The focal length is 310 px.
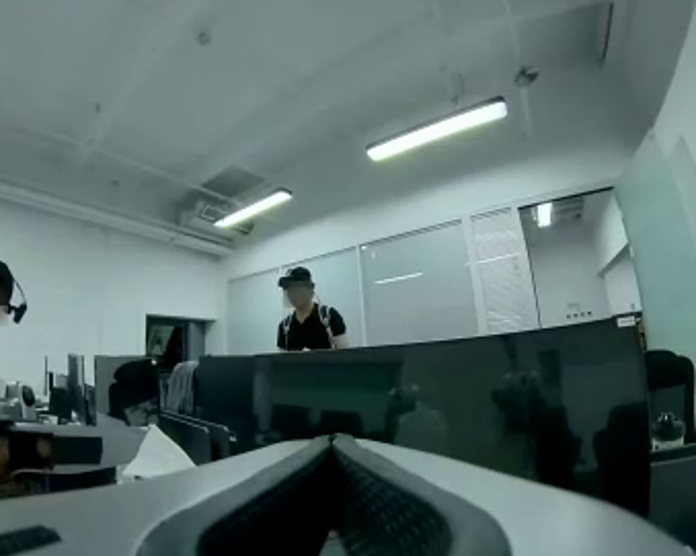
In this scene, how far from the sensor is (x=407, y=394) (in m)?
0.418

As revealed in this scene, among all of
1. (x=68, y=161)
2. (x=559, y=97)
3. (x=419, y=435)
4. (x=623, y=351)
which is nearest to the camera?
(x=623, y=351)

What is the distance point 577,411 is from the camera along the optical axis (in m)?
0.303

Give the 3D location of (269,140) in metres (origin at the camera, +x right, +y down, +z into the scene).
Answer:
(-0.871, -1.553, 3.259)

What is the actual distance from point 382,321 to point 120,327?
3259 mm

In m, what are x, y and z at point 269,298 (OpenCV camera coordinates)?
(-1.025, 0.270, 3.978)

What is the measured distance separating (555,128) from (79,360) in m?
4.013

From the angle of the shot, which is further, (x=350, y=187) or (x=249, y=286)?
(x=249, y=286)

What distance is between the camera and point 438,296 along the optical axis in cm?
285.3

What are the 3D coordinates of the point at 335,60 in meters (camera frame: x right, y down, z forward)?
(-0.097, -1.899, 2.381)

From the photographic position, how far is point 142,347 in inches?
140.25

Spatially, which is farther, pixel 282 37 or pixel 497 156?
pixel 497 156

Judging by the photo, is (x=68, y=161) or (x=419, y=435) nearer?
(x=419, y=435)

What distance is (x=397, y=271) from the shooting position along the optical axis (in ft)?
10.221

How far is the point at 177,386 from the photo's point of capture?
2.160 metres

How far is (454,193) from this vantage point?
2.902 metres

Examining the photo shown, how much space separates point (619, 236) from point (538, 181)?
2.866ft

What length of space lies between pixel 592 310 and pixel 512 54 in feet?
7.868

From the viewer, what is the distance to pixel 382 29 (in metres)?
2.122

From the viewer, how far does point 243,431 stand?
1.053 meters

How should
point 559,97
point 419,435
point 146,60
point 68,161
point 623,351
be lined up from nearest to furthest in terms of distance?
point 623,351 → point 419,435 → point 146,60 → point 559,97 → point 68,161

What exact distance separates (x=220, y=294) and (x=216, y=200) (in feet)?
4.758

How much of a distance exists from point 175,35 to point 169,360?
4.054m
